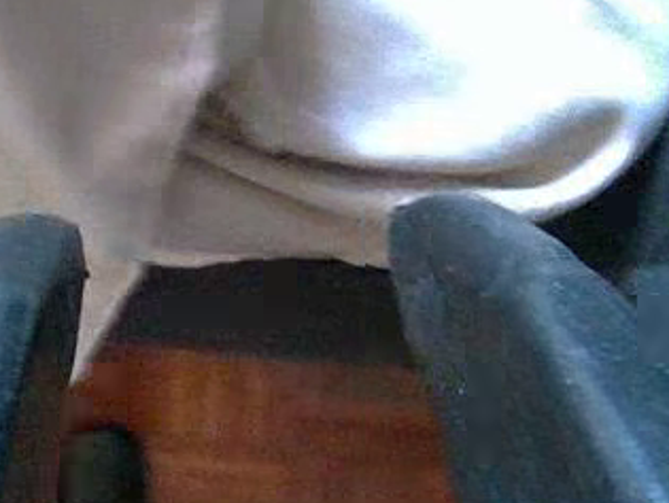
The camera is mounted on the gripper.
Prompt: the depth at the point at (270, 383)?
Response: About 67.7cm.

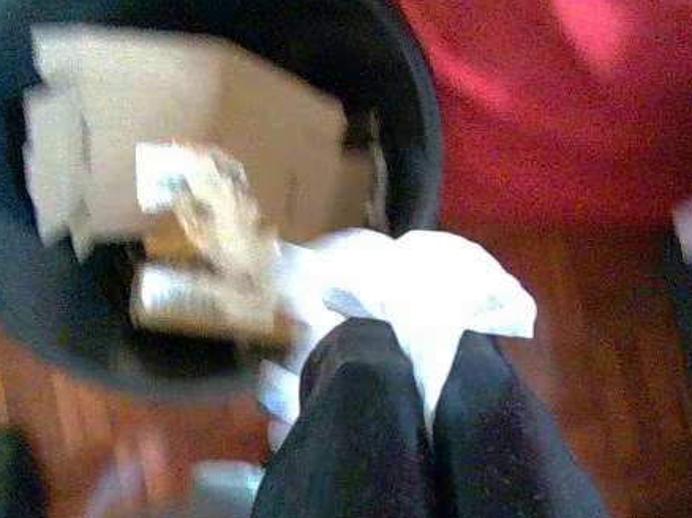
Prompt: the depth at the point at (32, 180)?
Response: About 44.9cm.

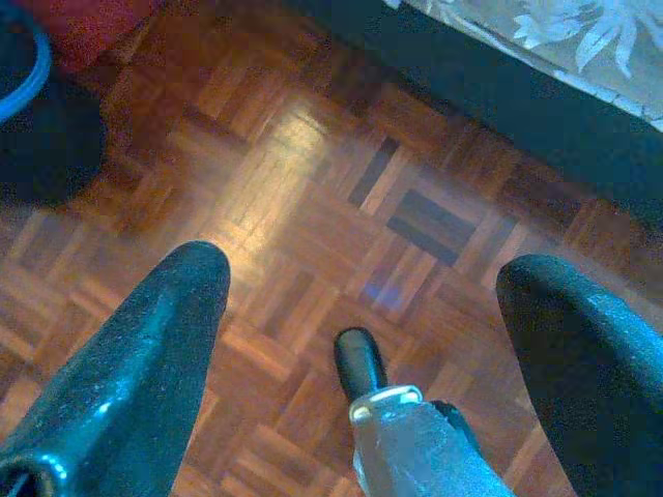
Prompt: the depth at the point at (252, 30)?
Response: About 68.6cm.

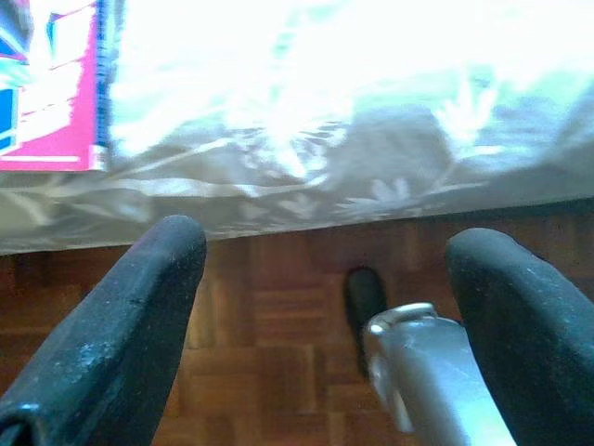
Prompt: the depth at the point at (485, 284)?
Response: About 8.3cm.

